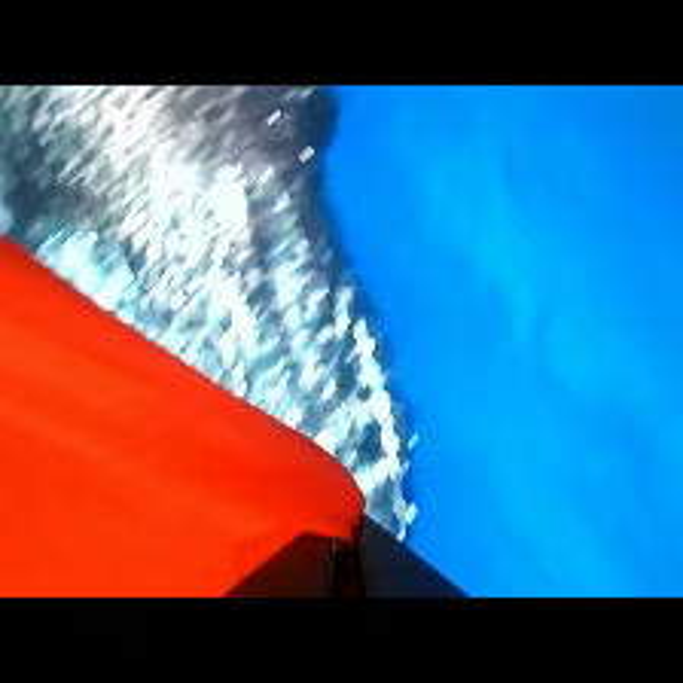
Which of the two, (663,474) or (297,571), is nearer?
(297,571)

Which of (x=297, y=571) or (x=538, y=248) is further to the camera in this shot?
(x=538, y=248)

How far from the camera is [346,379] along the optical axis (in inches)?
12.59

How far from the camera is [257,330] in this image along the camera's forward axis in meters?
0.319

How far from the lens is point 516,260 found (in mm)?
314

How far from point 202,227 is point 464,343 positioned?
0.430ft

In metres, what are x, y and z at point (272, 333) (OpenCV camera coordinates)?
(-0.011, -0.021, 0.319)

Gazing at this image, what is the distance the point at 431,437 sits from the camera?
0.321 metres

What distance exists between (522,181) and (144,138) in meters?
0.170

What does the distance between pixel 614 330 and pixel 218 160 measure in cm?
19.7

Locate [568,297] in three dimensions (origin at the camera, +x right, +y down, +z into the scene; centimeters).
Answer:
(12.2, -3.7, 31.5)

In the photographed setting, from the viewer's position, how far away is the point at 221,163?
12.54 inches

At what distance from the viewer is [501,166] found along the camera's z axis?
0.308 metres

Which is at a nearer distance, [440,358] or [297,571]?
[297,571]

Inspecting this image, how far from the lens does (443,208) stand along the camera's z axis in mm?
314

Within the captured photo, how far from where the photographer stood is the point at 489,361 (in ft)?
1.059

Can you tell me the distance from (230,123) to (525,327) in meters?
0.164

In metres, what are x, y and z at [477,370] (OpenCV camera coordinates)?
(0.083, -0.004, 0.323)

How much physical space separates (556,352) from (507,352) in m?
0.023

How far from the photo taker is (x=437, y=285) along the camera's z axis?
1.049ft

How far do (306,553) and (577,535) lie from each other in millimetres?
229
